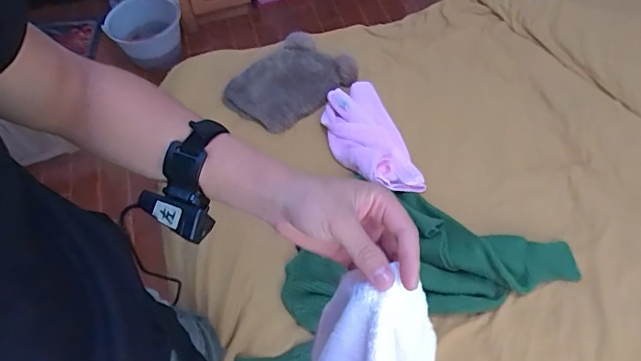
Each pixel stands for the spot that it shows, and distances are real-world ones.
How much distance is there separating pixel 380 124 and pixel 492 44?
44.5 centimetres

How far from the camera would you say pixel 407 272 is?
1.197 feet

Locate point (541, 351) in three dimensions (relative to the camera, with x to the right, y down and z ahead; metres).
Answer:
(0.388, 0.301, 0.845)

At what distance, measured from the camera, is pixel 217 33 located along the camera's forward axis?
83.06 inches

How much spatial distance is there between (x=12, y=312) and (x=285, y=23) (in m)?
1.993

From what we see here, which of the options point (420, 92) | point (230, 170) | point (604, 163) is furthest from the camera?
point (420, 92)

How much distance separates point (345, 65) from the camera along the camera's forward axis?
1212 millimetres

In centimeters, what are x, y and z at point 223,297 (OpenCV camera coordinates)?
(-20.5, 24.8, 101.4)

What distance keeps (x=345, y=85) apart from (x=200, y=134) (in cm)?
83.1

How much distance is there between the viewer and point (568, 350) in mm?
840

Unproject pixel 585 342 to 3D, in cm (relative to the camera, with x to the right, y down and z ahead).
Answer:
(46.5, 28.5, 84.3)

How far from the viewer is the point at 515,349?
2.791 ft

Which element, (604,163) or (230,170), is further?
(604,163)

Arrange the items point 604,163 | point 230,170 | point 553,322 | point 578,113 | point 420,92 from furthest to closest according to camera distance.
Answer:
point 420,92 → point 578,113 → point 604,163 → point 553,322 → point 230,170

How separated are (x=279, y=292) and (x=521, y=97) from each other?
0.778 m

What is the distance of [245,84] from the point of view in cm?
115.9

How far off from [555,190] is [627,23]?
21.46 inches

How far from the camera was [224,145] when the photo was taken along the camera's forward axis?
1.405 ft

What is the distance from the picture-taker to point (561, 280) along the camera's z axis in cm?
91.0

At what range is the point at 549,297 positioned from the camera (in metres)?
0.893

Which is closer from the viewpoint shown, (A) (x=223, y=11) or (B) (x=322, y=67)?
(B) (x=322, y=67)

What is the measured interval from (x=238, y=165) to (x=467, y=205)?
0.763 m

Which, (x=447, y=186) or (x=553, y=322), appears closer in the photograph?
(x=553, y=322)
